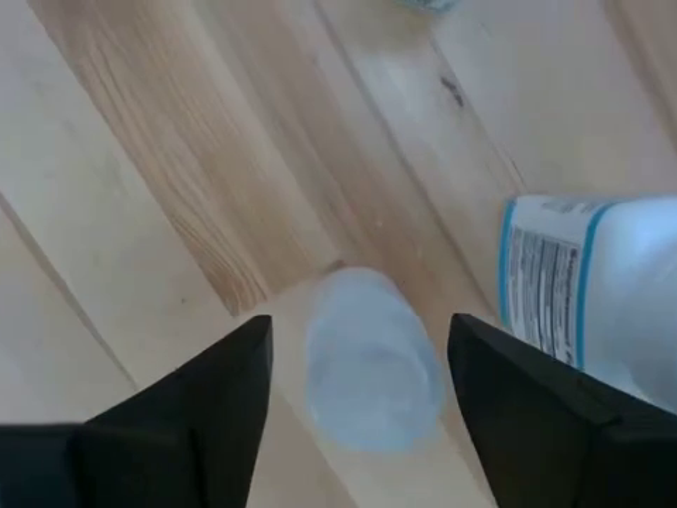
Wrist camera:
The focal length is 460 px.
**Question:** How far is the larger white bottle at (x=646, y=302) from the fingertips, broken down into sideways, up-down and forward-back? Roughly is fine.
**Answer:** 0.05 meters right, 0.02 meters up, 0.02 meters back

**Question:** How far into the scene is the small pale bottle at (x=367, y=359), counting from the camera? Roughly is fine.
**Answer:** 0.10 meters

